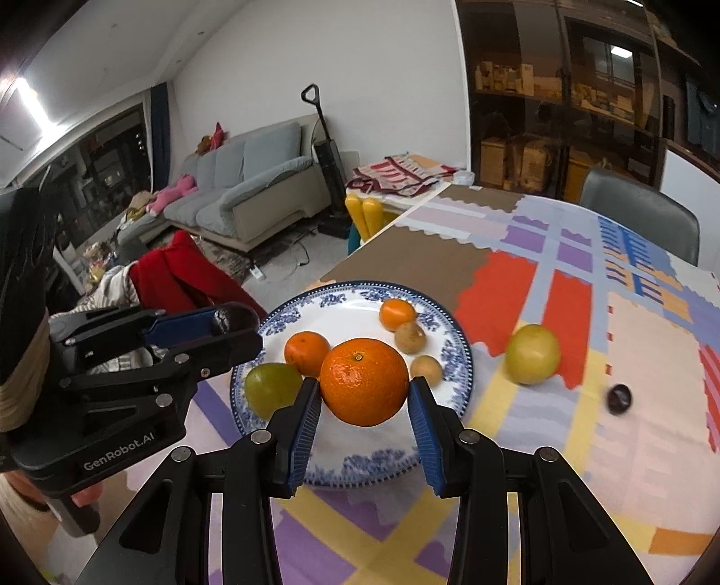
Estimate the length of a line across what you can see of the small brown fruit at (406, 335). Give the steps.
Physical span: about 2.9 cm
Edge pixels: (398, 327), (421, 350)
Span in the image = sqrt((421 - 398)^2 + (350 - 327)^2) = 33 px
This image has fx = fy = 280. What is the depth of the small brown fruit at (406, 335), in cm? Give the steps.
Depth = focal length * physical span / span in the image = 280 * 2.9 / 33 = 24.6 cm
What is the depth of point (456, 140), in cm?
126.5
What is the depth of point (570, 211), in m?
0.428
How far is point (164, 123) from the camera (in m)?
2.563
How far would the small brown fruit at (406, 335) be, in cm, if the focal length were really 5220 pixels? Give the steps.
Depth = focal length * physical span / span in the image = 5220 * 2.9 / 33 = 458.7 cm
